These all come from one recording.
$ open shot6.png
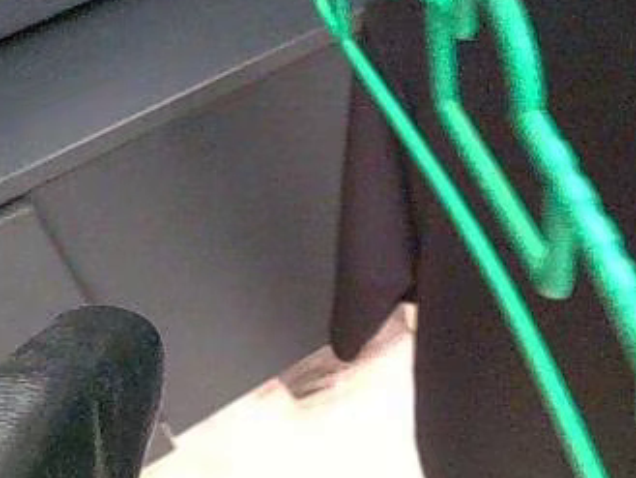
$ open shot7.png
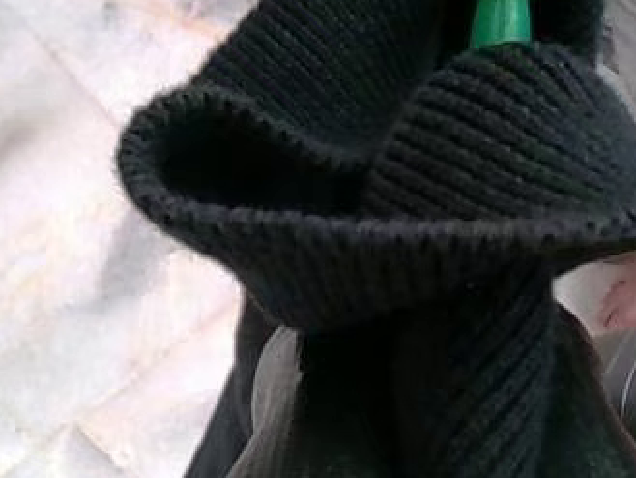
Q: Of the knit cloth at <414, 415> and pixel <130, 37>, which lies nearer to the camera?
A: knit cloth at <414, 415>
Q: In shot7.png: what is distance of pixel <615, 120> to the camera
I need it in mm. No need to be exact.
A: 62
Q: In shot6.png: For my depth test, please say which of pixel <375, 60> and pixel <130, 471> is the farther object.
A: pixel <375, 60>
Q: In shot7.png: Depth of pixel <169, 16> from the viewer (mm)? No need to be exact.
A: 1177
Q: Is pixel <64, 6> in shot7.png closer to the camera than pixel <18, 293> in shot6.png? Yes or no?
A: no
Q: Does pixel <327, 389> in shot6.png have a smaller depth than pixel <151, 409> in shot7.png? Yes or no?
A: no
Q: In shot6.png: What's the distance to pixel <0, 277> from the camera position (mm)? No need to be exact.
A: 536
